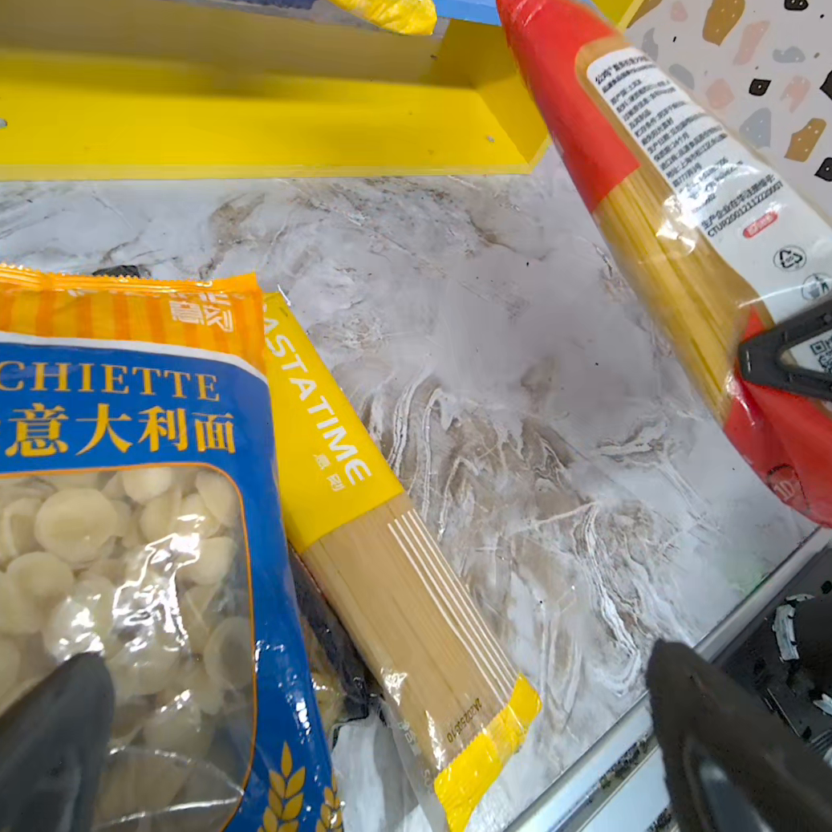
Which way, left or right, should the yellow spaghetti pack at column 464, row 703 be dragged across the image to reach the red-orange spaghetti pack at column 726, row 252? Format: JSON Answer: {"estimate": "right"}
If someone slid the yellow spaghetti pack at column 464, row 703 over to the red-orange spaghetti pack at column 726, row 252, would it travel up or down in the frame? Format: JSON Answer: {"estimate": "up"}
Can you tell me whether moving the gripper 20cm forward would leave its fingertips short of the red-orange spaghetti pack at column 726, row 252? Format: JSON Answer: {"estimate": false}
